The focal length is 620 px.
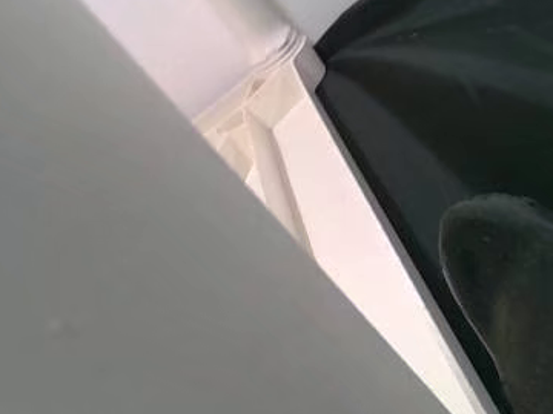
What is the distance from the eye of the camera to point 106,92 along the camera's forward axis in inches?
2.95

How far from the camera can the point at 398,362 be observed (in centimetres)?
8.2

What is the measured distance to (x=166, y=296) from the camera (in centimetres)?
6.7

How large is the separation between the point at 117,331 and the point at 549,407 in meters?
0.050

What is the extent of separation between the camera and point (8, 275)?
0.068m

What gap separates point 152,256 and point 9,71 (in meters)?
0.027

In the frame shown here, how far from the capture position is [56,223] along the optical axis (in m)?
0.069

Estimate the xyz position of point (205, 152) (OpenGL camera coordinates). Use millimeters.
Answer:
(-10, 8, -86)

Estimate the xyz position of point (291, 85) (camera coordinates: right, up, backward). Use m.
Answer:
(0.012, 0.106, -0.537)

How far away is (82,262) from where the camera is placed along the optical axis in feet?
0.224

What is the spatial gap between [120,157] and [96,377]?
0.081ft

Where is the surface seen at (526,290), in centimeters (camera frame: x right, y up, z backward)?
(3.1, -1.0, -8.0)

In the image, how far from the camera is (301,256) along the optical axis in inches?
3.19

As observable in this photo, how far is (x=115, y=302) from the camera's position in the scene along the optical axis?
2.63 inches

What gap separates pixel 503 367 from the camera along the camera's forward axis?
8.6 centimetres

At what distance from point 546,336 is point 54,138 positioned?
0.203 ft

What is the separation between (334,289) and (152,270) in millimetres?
25
